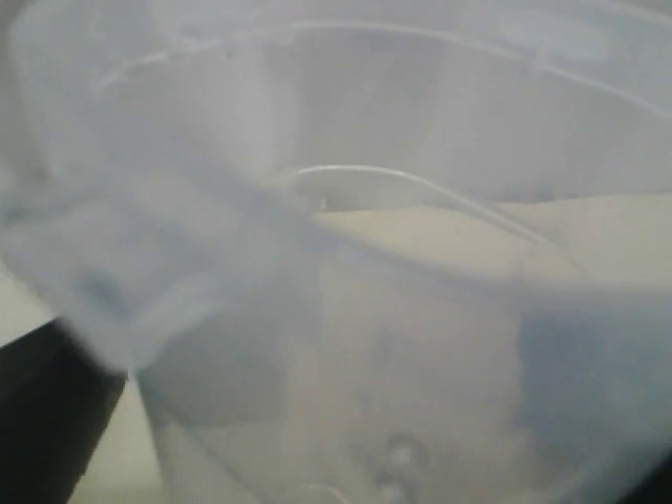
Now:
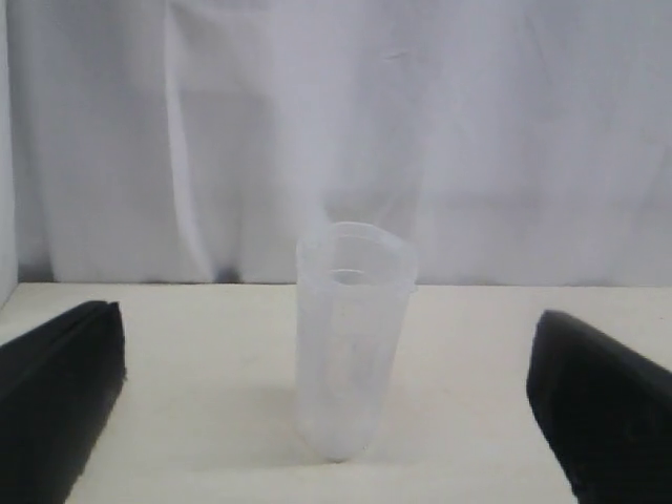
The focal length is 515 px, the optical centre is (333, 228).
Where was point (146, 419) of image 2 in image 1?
out of view
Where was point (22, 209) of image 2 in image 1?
out of view
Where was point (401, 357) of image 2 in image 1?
[438, 354]
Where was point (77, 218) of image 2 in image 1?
out of view
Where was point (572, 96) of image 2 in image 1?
out of view
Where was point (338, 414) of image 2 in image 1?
out of view
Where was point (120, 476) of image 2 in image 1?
out of view
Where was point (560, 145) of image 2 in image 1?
out of view
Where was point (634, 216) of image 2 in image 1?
out of view
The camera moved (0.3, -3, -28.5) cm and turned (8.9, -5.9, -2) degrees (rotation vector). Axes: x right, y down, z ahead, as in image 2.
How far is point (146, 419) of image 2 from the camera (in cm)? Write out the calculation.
Same point in image 1: out of view, so can't triangulate
Depth: about 42.2 cm
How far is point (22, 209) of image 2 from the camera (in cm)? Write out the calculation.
Same point in image 1: out of view, so can't triangulate
Depth: about 50.6 cm
